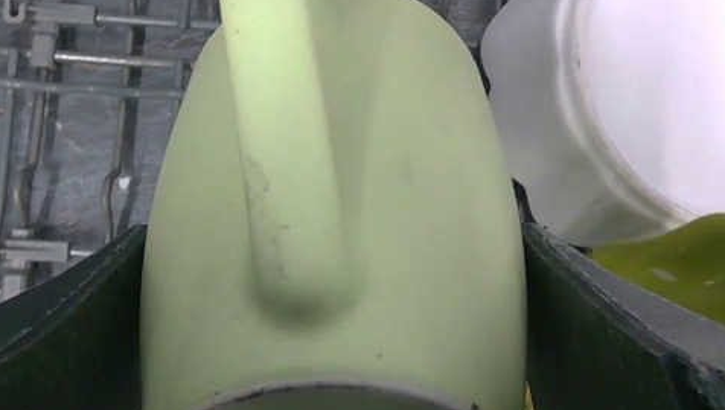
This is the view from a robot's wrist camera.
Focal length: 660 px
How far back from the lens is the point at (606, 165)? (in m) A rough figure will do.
It's about 0.20m away.
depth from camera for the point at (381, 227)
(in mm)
Close to 104mm.
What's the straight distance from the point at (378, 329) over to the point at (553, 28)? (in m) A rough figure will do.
It's about 0.14m.
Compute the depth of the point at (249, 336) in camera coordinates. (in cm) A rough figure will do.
Approximately 9cm.
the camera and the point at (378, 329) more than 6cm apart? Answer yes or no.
Yes.
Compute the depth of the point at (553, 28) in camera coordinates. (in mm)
Looks like 202mm.
